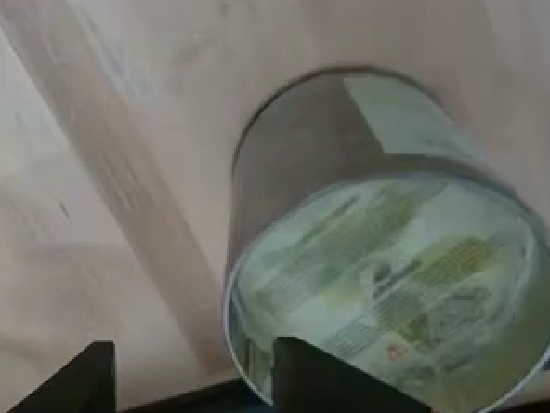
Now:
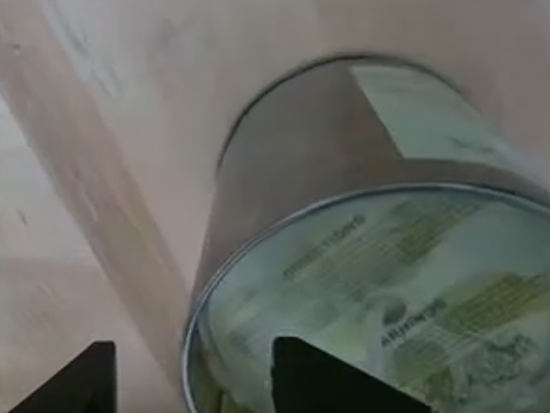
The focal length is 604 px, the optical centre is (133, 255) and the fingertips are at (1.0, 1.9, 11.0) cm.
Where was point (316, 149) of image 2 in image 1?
[318, 146]
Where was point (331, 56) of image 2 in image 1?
[327, 68]
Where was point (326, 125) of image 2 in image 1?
[325, 127]
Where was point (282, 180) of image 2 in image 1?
[297, 169]
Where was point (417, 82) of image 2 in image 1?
[396, 90]
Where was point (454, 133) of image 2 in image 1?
[423, 131]
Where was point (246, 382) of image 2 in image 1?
[265, 333]
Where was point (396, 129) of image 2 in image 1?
[379, 129]
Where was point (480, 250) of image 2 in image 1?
[446, 219]
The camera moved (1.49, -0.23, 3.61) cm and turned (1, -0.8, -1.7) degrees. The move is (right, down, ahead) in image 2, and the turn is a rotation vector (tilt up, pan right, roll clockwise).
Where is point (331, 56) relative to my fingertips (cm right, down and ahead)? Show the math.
Same point in image 1: (327, 68)
Lens distortion: small
With the camera's turn undone = (327, 68) rotated by (-1, 0.8, 1.7) degrees = (341, 85)
Shift in y = 85 - 56 = 29 px
Pixels from centre = 85 - 255 = -170 px
Depth = (focal length * move down - pixels from centre * move ahead) / shift = (604 * (-0.23) - (-170) * 3.61) / 29 = (-138.92 - (-613.7)) / 29 = 474.78 / 29 = 16.4 cm
Right of the camera = (x - centre x) * depth / focal length = (331 - 133) * 16.4 / 604 = 5.4 cm
Down from the camera = (y - centre y) * depth / focal length = (56 - 255) * 16.4 / 604 = -5.4 cm
From the fingertips = (right, down, depth) - fingertips = (5.4, -5.4, 16.4) - (1.0, 1.9, 11.0) = (4.4, -7.3, 5.4) cm
Would the fingertips close on that exact spot? no
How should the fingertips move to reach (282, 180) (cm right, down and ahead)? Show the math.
Same point in image 1: (297, 169)
Lens distortion: small
With the camera's turn undone = (297, 169) rotated by (-1, 0.8, 1.7) degrees = (308, 184)
Shift in x = 308 - 282 = 26 px
Pixels from centre = 308 - 133 = 175 px
Depth = (focal length * move right - pixels from centre * move ahead) / shift = (604 * 1.49 - 175 * 3.61) / 26 = (899.96 - 631.75) / 26 = 268.21 / 26 = 10.3 cm
Right of the camera = (x - centre x) * depth / focal length = (282 - 133) * 10.3 / 604 = 2.5 cm
Down from the camera = (y - centre y) * depth / focal length = (180 - 255) * 10.3 / 604 = -1.3 cm
From the fingertips = (right, down, depth) - fingertips = (2.5, -1.3, 10.3) - (1.0, 1.9, 11.0) = (1.5, -3.2, -0.7) cm
Would the fingertips close on that exact spot? no
